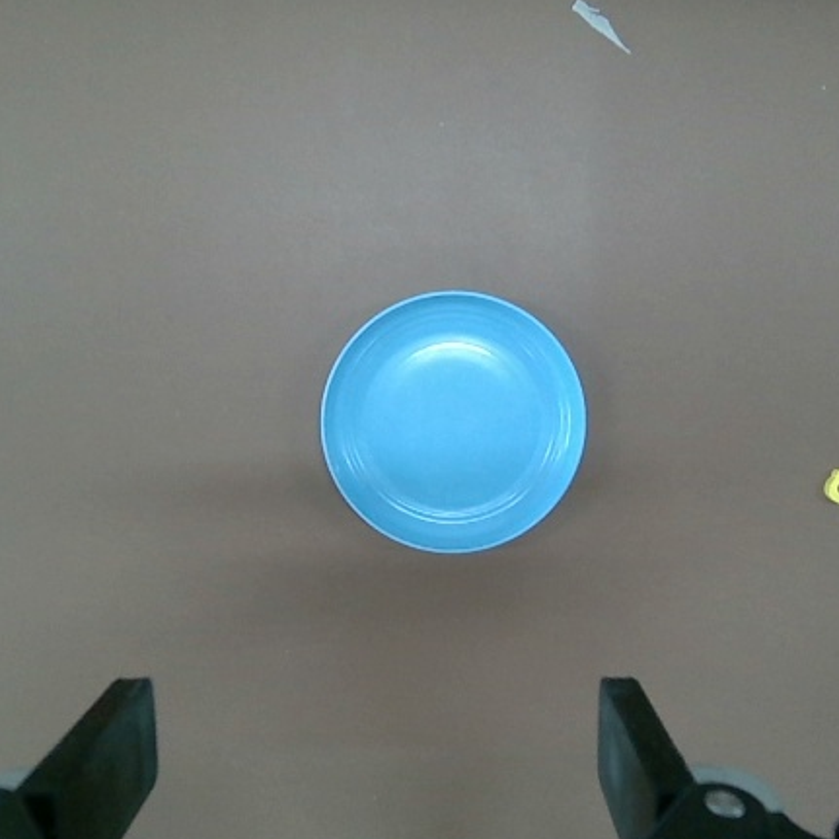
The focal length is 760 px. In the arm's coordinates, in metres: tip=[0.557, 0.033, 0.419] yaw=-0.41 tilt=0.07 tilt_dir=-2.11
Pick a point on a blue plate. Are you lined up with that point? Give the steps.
Blue plate: pixel (452, 405)
Going straight down, the gripper lands at: (418, 406)
Offset right in the image ~ 0.026 m
Offset up in the image ~ 0.000 m
Image right, in the arm's axes = (cos(yaw), sin(yaw)) = (cos(-0.41), sin(-0.41)) = (0.917, -0.399)
Image up, in the arm's axes = (-sin(yaw), cos(yaw)) = (0.399, 0.917)
Move = offset right * image right + offset up * image up = 0.026 * (0.917, -0.399) + 0.000 * (0.399, 0.917) = (0.024, -0.010) m
Goal = tip + move = (0.557, 0.033) + (0.024, -0.010) = (0.581, 0.023) m
Length of the move = sqrt(0.024**2 + (-0.010)**2) = 0.026 m
Lined up (within 0.02 m)? 0.026 >= 0.02, so no
